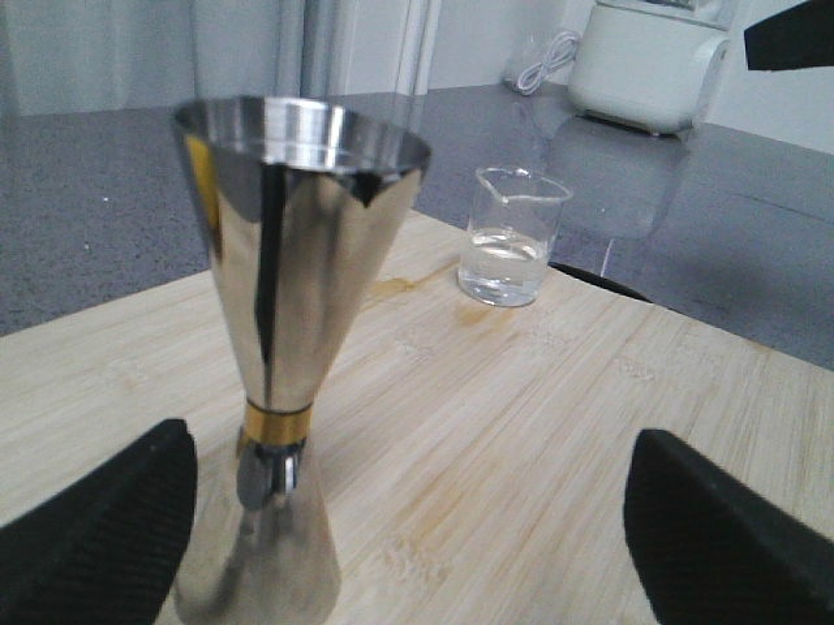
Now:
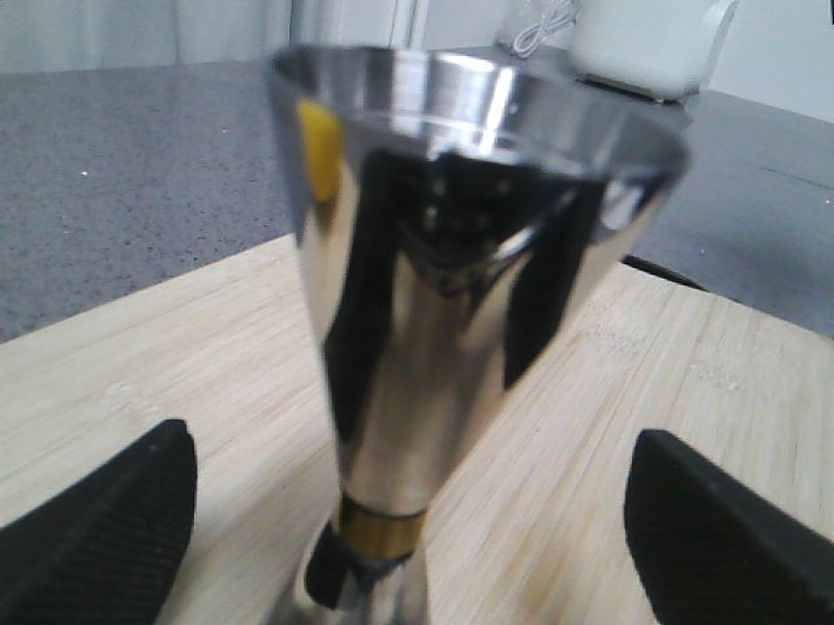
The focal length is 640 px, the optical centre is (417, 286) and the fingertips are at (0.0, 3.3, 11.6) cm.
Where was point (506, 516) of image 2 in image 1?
[421, 464]
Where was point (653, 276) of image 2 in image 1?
[599, 288]
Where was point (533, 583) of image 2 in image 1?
[432, 512]
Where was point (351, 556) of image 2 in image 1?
[257, 447]
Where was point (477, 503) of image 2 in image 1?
[399, 454]
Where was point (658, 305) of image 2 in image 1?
[597, 312]
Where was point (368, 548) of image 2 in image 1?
[268, 439]
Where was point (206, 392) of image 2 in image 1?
[189, 368]
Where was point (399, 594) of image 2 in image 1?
[295, 479]
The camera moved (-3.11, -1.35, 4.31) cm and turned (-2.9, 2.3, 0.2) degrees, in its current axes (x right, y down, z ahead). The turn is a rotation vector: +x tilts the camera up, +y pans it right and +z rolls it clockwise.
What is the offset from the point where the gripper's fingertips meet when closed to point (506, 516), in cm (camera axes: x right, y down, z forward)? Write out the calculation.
Match in image 1: (421, 464)
Lens distortion: small
Corrected for the turn = (421, 464) rotated by (2.9, -2.3, -0.2) degrees = (396, 430)
Disparity in x = 396 - 506 = -110 px
Pixels from centre = 396 - 417 = -21 px
Depth = (focal length * move right - pixels from centre * move ahead) / disparity = (640 * (-3.11) - (-21) * 4.31) / (-110) = (-1990.4 - (-90.51)) / (-110) = -1899.89 / (-110) = 17.3 cm
Right of the camera = (x - centre x) * depth / focal length = (506 - 417) * 17.3 / 640 = 2.4 cm
Down from the camera = (y - centre y) * depth / focal length = (516 - 286) * 17.3 / 640 = 6.2 cm
Offset = (right, down, depth) - fingertips = (2.4, 6.2, 17.3) - (0.0, 3.3, 11.6) = (2.4, 2.9, 5.7) cm
Between the fingers? no
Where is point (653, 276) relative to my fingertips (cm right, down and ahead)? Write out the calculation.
Match in image 1: (599, 288)
Lens distortion: small
Corrected for the turn = (599, 288) rotated by (2.9, -2.3, -0.2) degrees = (572, 255)
Disparity in x = 572 - 653 = -81 px
Pixels from centre = 572 - 417 = 155 px
Depth = (focal length * move right - pixels from centre * move ahead) / disparity = (640 * (-3.11) - 155 * 4.31) / (-81) = (-1990.4 - 668.05) / (-81) = -2658.45 / (-81) = 32.8 cm
Right of the camera = (x - centre x) * depth / focal length = (653 - 417) * 32.8 / 640 = 12.1 cm
Down from the camera = (y - centre y) * depth / focal length = (276 - 286) * 32.8 / 640 = -0.5 cm
Offset = (right, down, depth) - fingertips = (12.1, -0.5, 32.8) - (0.0, 3.3, 11.6) = (12.1, -3.8, 21.2) cm
Between the fingers? no
